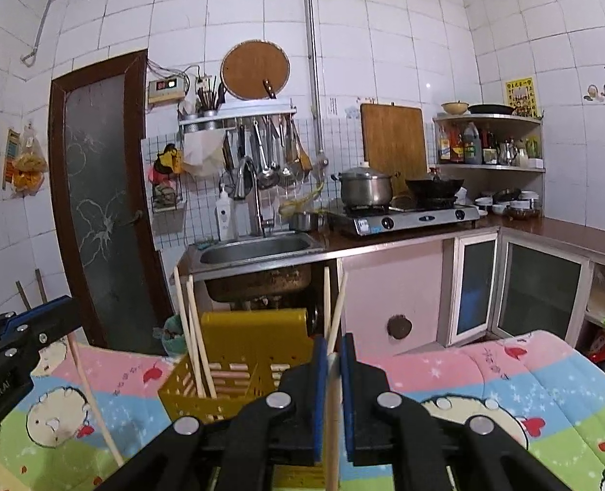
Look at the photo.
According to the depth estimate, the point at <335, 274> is one hundred twelve centimetres from the camera.
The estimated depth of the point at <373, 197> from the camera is one hundred twenty-nine centimetres.
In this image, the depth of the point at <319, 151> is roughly one hundred fifty-five centimetres.
